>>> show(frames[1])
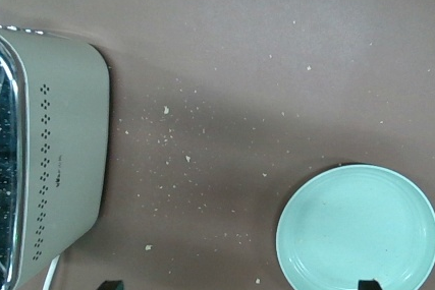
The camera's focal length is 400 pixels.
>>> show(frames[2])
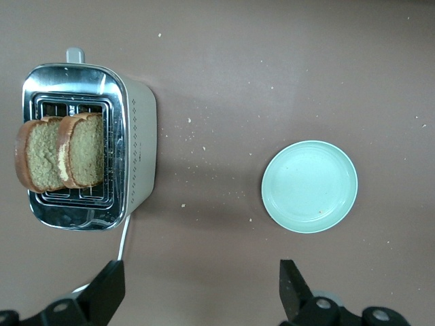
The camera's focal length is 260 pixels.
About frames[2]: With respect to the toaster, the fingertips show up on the right side of the frame.
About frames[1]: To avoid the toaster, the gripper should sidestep right.
